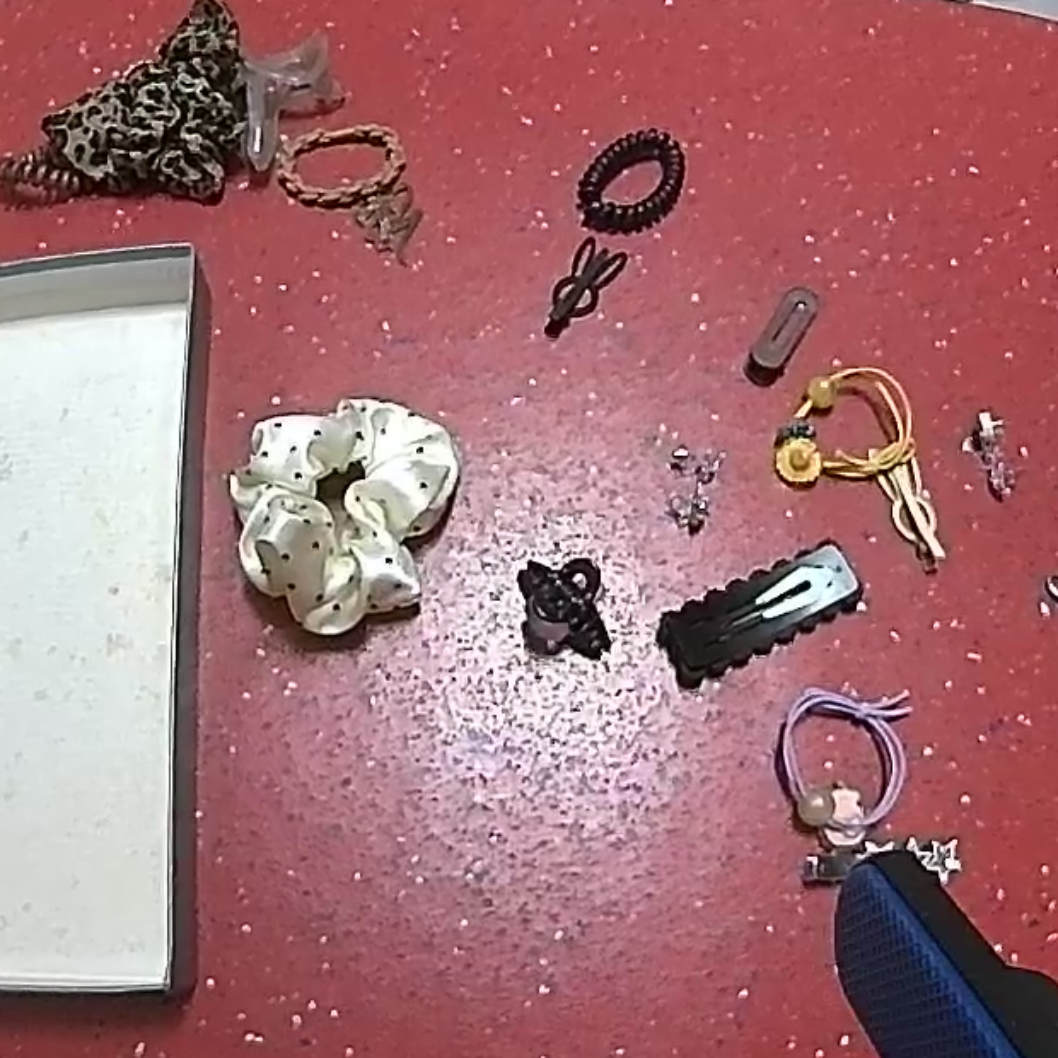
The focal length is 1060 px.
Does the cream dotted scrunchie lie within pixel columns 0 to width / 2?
Yes.
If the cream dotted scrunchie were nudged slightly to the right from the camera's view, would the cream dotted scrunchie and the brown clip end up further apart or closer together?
Closer together.
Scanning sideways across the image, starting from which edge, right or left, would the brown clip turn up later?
Left.
